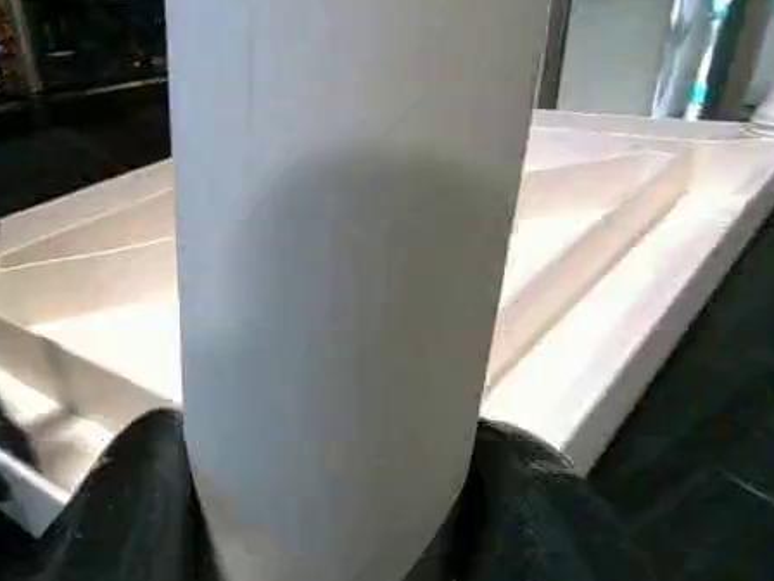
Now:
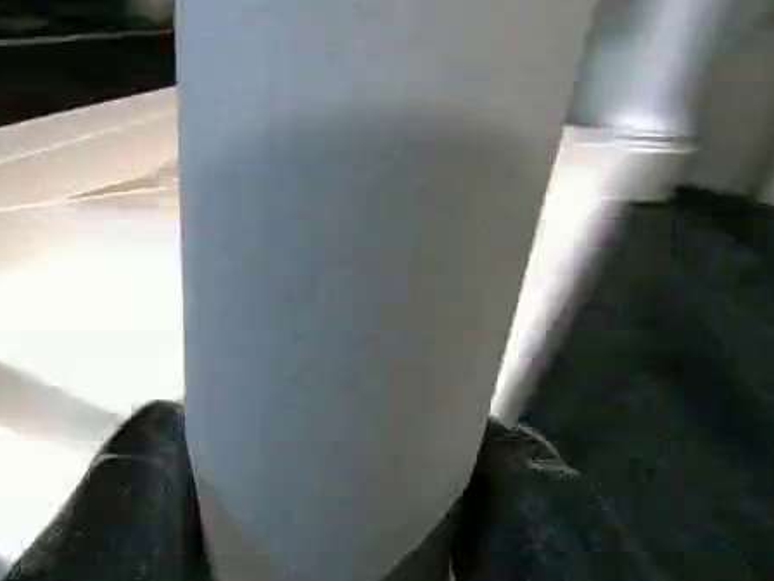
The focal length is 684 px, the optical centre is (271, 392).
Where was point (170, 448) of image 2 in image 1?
on the gripper
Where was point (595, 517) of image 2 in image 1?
on the gripper
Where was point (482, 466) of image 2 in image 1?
on the gripper
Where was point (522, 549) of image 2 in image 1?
on the gripper
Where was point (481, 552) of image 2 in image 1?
on the gripper
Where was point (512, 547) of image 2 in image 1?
on the gripper
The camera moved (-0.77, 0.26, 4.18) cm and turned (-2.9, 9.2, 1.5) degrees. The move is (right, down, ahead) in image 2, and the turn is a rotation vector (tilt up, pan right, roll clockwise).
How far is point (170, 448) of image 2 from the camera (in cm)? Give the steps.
Same point in image 1: it moves with the camera, so can't triangulate
Depth ≈ 7.0 cm
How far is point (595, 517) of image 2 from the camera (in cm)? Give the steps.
Same point in image 1: it moves with the camera, so can't triangulate
Depth ≈ 6.2 cm
